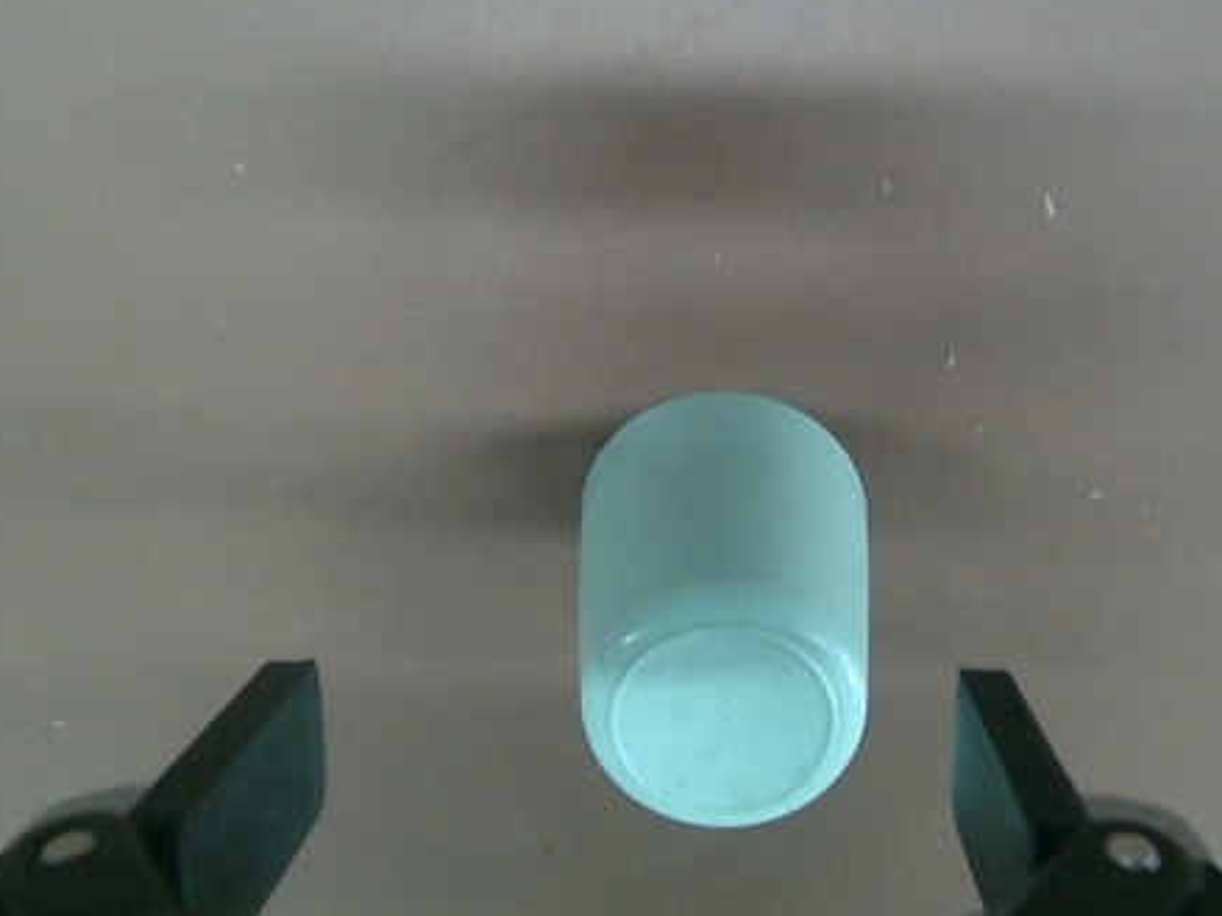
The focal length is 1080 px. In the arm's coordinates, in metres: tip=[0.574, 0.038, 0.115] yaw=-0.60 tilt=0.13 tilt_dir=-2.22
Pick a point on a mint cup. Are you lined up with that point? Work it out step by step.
Mint cup: at (725, 541)
Spot straight below the gripper: (669, 510)
Gap right in the picture ≈ 0.012 m
Gap up in the picture ≈ -0.003 m
Picture right, in the arm's axes = (cos(yaw), sin(yaw)) = (cos(-0.60), sin(-0.60)) = (0.825, -0.565)
Picture up, in the arm's axes = (-sin(yaw), cos(yaw)) = (0.565, 0.825)
Move = gap right · picture right + gap up · picture up = 0.012 · (0.825, -0.565) + (-0.003) · (0.565, 0.825) = (0.008, -0.009) m
Goal = tip + move = (0.574, 0.038) + (0.008, -0.009) = (0.582, 0.029) m
Distance to move = √(0.008² + (-0.009)²) = 0.012 m
Lined up (within 0.02 m)? 0.012 < 0.02, so yes
